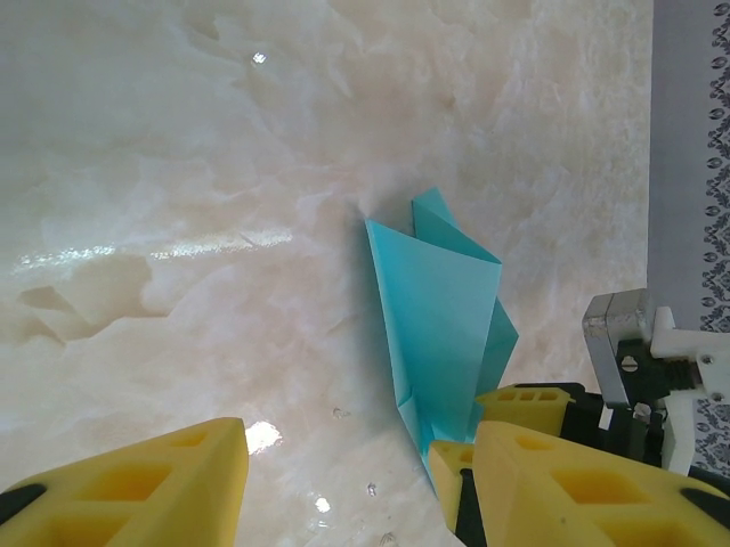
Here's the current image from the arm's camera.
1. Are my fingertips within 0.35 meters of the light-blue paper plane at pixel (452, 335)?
yep
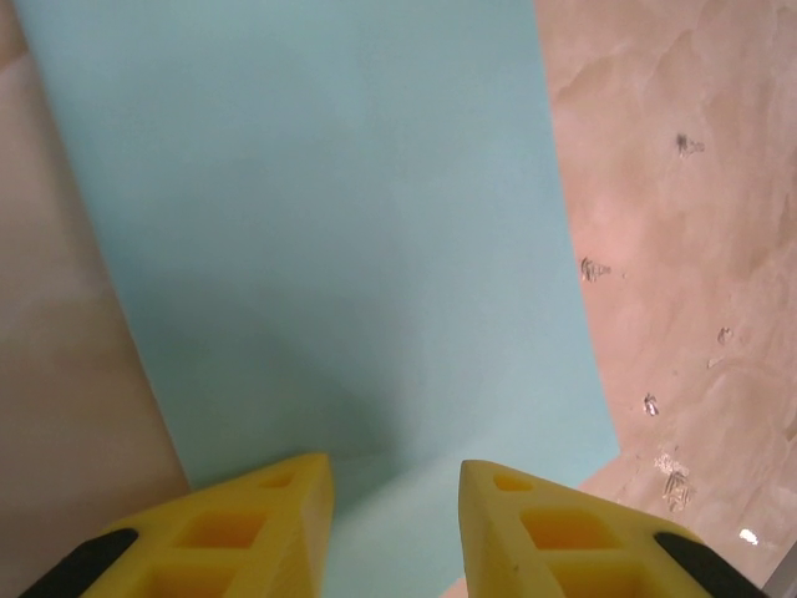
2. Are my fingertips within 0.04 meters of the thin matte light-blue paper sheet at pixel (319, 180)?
nope
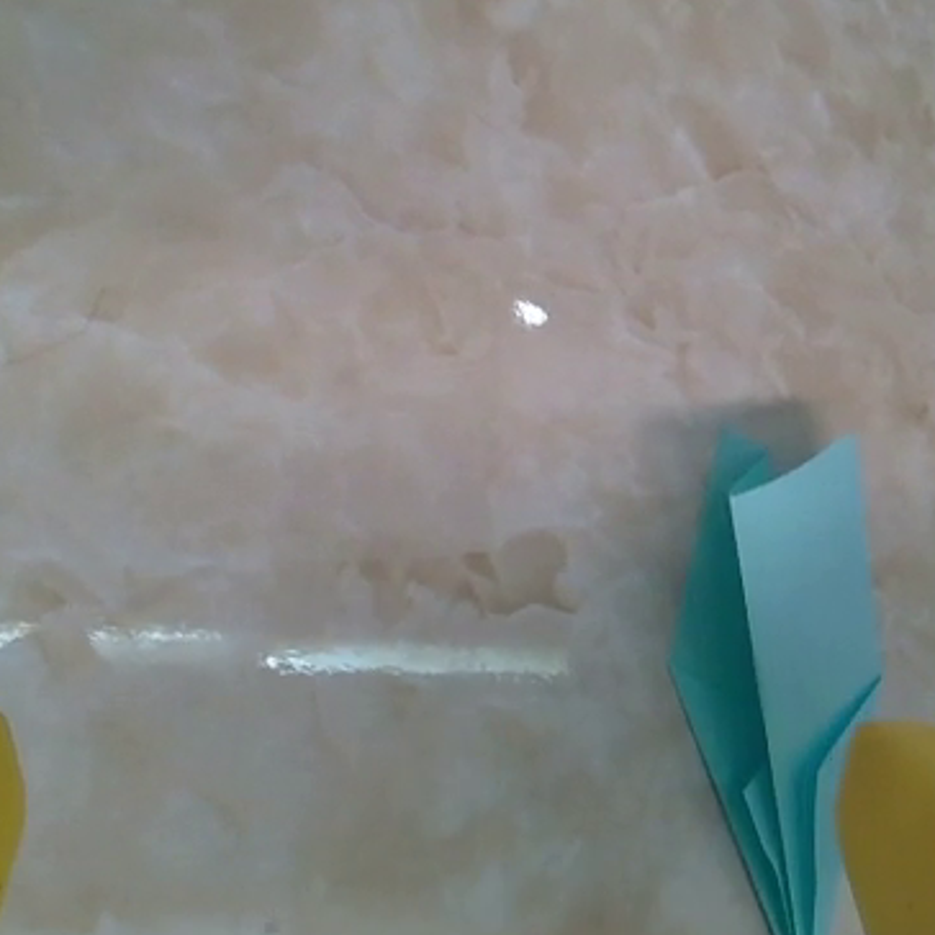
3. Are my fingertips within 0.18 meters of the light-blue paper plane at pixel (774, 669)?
nope
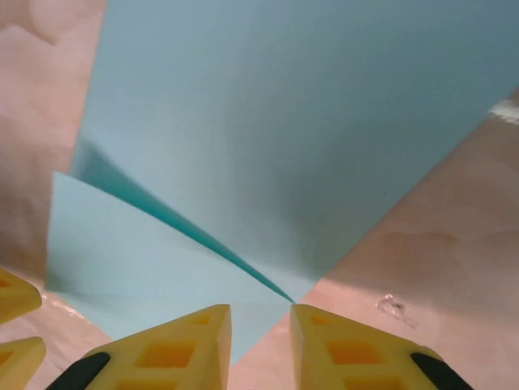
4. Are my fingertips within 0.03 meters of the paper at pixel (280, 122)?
nope
